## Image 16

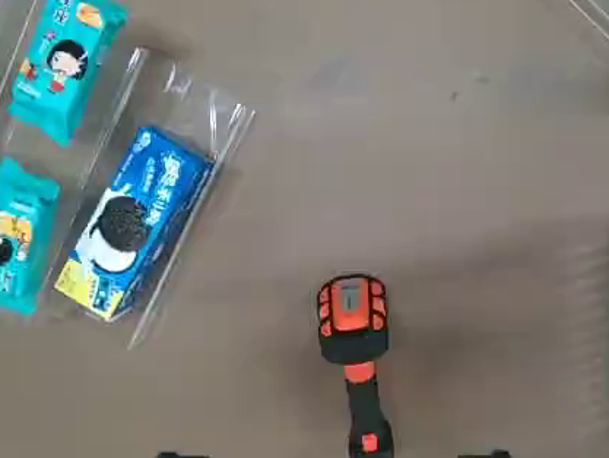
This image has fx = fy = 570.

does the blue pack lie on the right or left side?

Left.

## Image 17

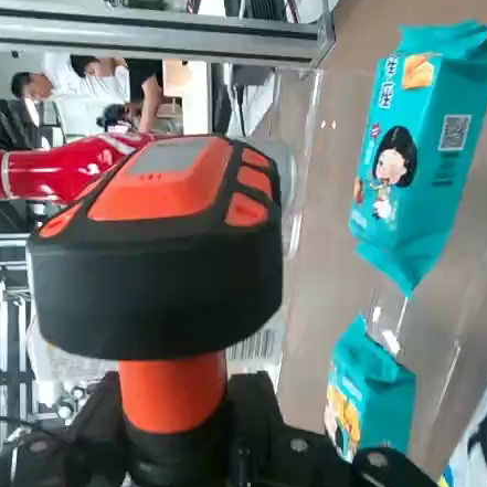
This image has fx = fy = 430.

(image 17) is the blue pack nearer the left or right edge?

Right.

